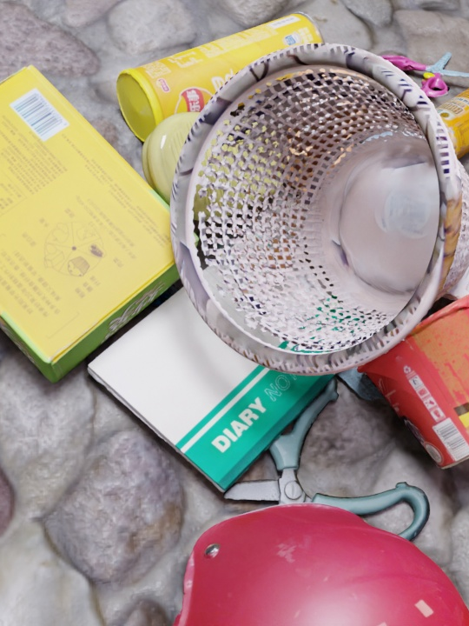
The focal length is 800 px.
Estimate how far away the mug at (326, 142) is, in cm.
78.8
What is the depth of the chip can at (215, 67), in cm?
80.0
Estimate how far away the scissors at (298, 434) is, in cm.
65.2
